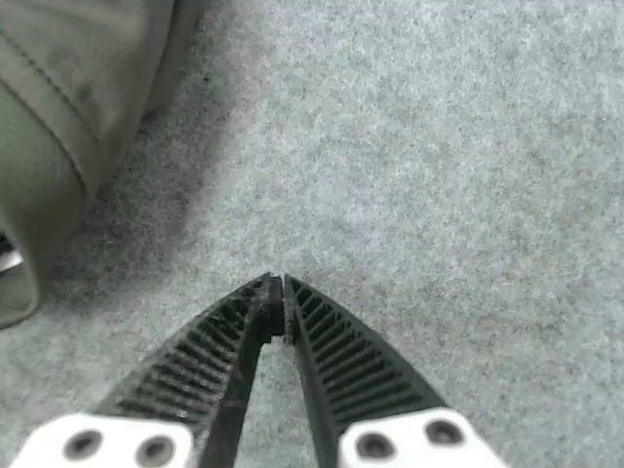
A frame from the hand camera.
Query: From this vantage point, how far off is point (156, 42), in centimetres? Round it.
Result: 12 cm or so.
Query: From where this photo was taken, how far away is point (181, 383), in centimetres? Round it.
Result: 9 cm.
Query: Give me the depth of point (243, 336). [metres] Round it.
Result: Looks like 0.10 m.
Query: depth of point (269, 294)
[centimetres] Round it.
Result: It's about 12 cm away.
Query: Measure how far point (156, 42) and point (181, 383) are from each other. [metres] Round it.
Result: Close to 0.09 m.
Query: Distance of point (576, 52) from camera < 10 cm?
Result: No.
